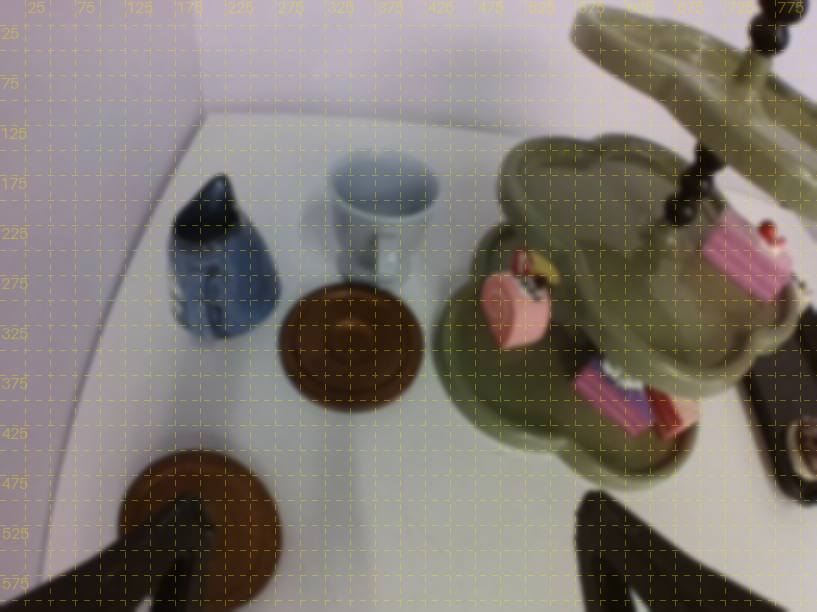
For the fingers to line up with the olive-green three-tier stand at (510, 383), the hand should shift 8.7 cm to the right.
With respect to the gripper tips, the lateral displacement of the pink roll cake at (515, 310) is 8.8 cm to the right.
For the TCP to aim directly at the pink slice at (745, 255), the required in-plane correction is 23.6 cm to the right and 1.6 cm up.
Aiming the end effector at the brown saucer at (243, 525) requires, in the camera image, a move down.
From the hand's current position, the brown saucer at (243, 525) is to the left.
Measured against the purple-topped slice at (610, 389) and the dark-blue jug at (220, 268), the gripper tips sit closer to the dark-blue jug.
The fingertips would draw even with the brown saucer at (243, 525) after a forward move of 8.9 cm.
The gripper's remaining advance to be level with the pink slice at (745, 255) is 15.8 cm.
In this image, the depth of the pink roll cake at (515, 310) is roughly 31.7 cm.
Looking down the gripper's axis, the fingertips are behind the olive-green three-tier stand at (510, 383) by 20.1 cm.
